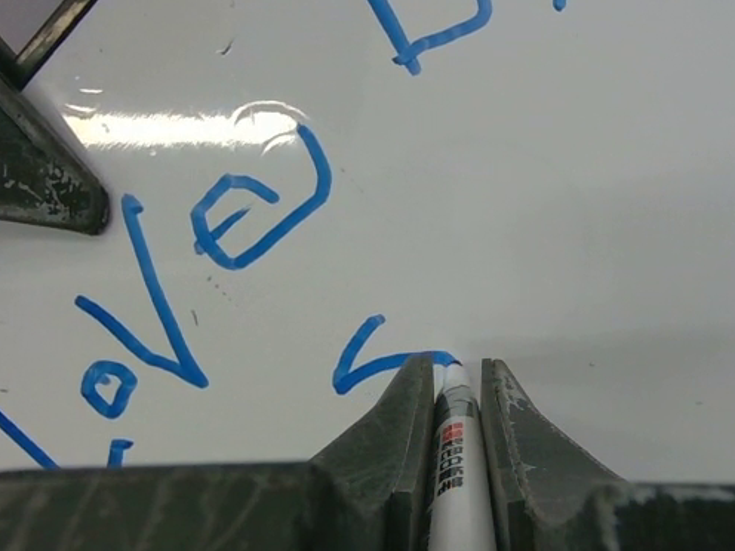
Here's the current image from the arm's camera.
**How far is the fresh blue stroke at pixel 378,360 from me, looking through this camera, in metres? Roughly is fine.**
0.18 metres, roughly.

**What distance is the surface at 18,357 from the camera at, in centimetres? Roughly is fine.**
Looks like 19 centimetres.

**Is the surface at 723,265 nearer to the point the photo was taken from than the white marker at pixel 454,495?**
no

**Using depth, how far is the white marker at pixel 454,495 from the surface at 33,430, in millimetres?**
I'd say 142 millimetres.

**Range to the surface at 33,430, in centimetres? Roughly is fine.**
It's about 19 centimetres away.

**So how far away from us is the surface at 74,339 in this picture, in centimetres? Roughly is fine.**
Roughly 18 centimetres from the viewpoint.

